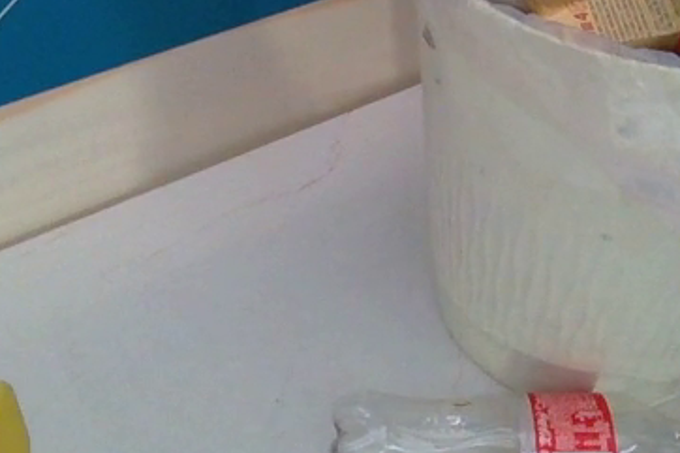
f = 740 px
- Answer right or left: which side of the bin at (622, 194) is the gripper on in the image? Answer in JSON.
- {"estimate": "left"}
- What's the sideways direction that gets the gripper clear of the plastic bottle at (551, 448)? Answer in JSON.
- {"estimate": "left"}
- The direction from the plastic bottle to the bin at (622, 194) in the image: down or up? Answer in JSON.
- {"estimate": "up"}
